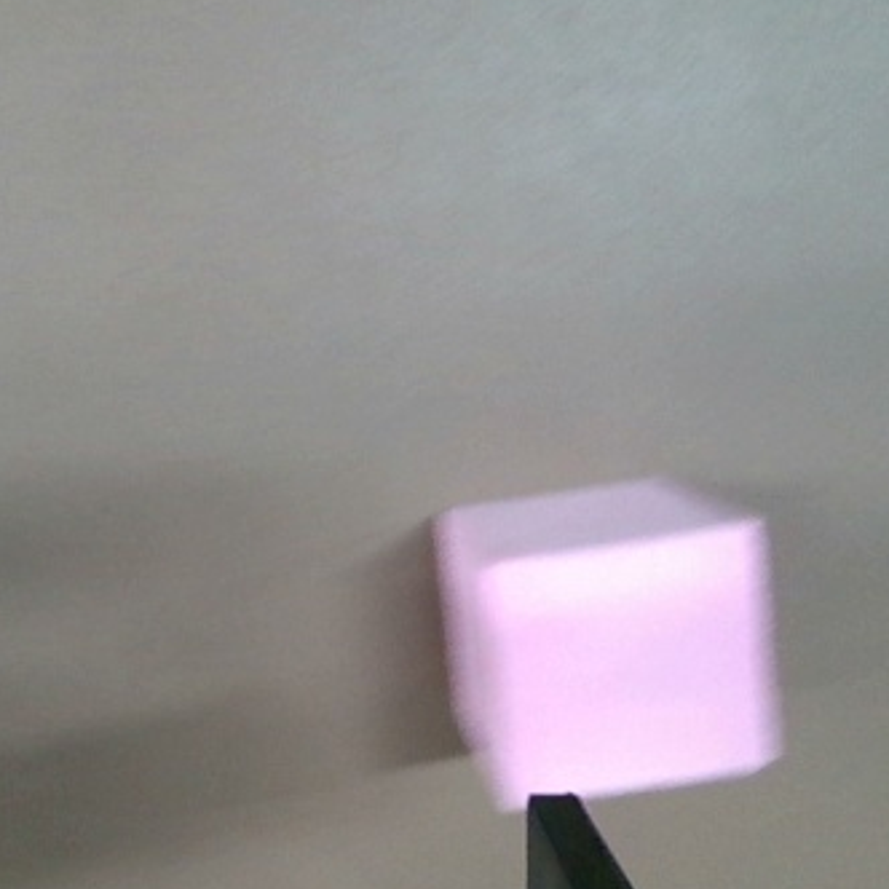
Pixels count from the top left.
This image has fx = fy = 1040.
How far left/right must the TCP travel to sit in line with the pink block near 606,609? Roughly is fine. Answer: Roughly 8cm right for the pink block near 606,609.
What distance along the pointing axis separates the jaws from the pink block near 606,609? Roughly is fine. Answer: 7cm along the approach axis.
